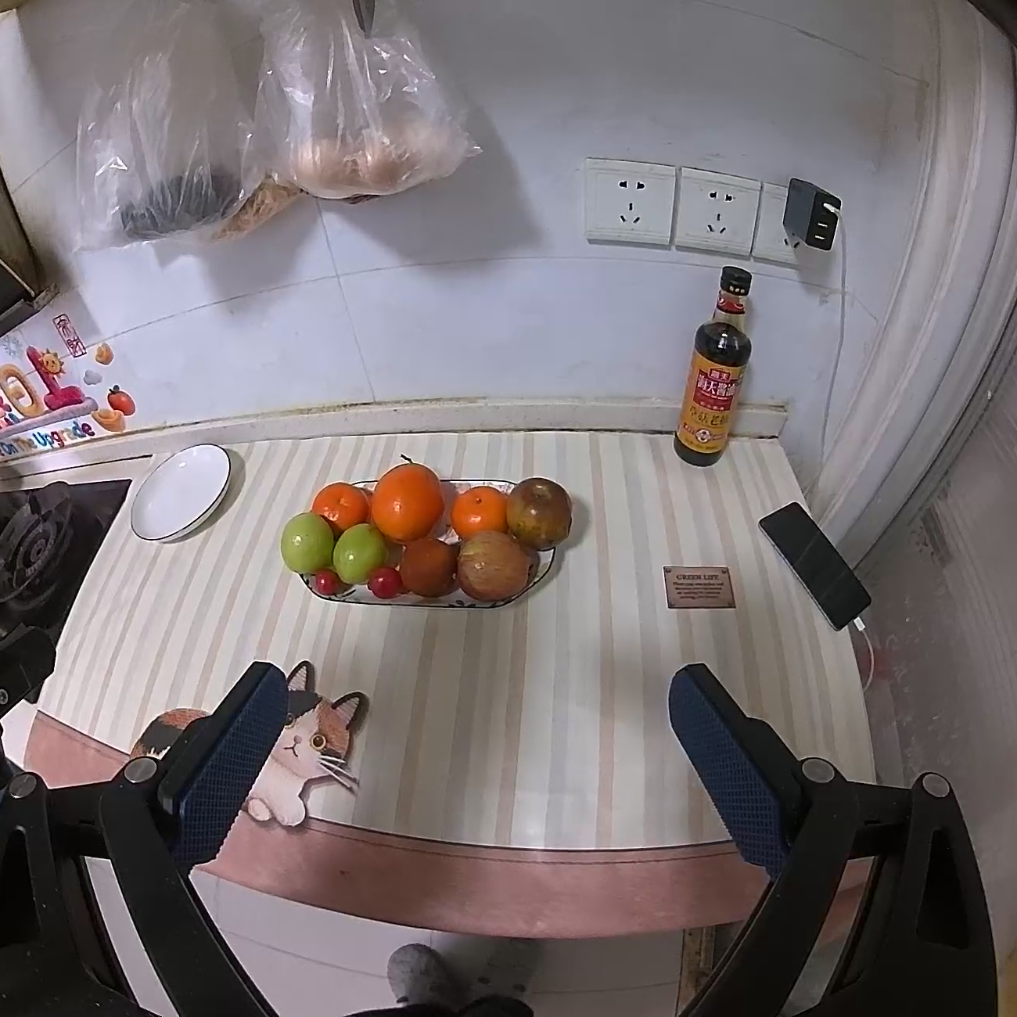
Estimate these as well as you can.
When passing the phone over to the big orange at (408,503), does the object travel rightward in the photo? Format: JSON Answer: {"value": "no"}
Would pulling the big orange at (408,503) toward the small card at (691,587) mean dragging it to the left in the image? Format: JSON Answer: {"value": "no"}
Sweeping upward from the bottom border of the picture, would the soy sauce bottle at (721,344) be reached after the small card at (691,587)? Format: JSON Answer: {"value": "yes"}
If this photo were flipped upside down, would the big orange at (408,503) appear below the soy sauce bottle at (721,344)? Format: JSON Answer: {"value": "no"}
